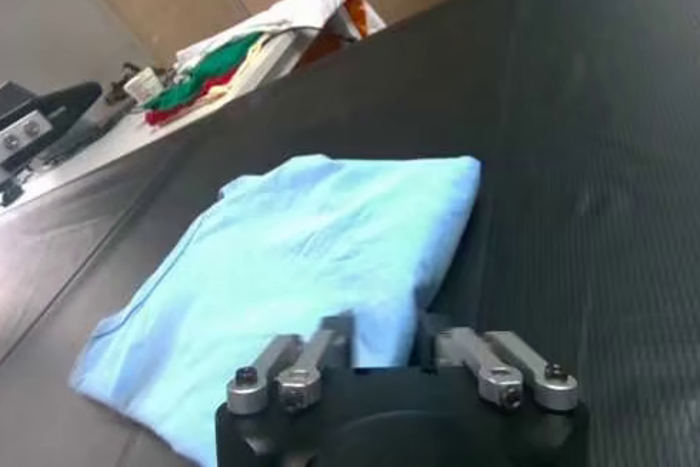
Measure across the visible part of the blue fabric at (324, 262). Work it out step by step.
Physical span: about 23.0 cm
Endpoints: (163, 437), (420, 159)
Span in the image = sqrt((420 - 163)^2 + (437 - 159)^2) = 379 px
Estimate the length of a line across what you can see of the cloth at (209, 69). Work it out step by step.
Physical span: about 25.3 cm
Endpoints: (158, 110), (256, 33)
Span in the image = sqrt((256 - 158)^2 + (110 - 33)^2) = 125 px
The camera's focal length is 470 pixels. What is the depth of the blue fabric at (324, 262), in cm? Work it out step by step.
Depth = focal length * physical span / span in the image = 470 * 23.0 / 379 = 28.5 cm
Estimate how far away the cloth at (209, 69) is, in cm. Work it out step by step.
Depth = focal length * physical span / span in the image = 470 * 25.3 / 125 = 95.1 cm
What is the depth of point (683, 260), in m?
0.189
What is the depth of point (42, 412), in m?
0.401
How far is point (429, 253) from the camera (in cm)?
24.7
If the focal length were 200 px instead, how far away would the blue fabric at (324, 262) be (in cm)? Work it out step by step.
Depth = focal length * physical span / span in the image = 200 * 23.0 / 379 = 12.1 cm
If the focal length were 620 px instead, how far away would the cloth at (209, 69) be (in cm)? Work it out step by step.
Depth = focal length * physical span / span in the image = 620 * 25.3 / 125 = 125.5 cm
